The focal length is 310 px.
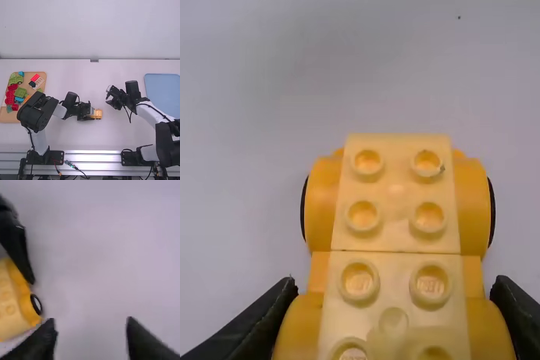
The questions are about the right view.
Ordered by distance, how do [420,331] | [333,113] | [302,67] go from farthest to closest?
[302,67] → [333,113] → [420,331]

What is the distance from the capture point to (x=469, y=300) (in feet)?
0.244

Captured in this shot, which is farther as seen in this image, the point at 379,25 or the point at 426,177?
the point at 379,25

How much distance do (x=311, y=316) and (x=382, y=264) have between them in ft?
0.067

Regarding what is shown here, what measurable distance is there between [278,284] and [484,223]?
6.0cm

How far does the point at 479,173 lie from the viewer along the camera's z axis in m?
0.089

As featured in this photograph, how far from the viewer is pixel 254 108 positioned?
17.0 cm

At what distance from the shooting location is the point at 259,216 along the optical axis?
0.133 meters

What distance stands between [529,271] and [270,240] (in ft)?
0.327

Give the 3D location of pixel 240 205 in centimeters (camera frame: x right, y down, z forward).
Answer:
(-5.2, 1.1, 13.8)

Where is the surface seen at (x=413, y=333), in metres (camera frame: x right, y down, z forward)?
(0.012, 0.033, 0.064)

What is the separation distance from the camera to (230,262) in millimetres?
124

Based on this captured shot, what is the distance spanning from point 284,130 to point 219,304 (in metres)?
0.084

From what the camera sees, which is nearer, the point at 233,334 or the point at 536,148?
the point at 233,334

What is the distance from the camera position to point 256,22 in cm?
21.8

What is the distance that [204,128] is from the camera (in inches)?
6.62

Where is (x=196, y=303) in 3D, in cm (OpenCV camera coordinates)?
(-6.1, 4.6, 11.8)

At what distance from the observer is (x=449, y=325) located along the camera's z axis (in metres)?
0.064

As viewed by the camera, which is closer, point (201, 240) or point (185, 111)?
point (201, 240)

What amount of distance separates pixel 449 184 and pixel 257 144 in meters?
0.107

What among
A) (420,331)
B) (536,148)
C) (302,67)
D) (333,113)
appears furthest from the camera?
(302,67)

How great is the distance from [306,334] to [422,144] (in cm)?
5.8

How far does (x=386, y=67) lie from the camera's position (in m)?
0.172
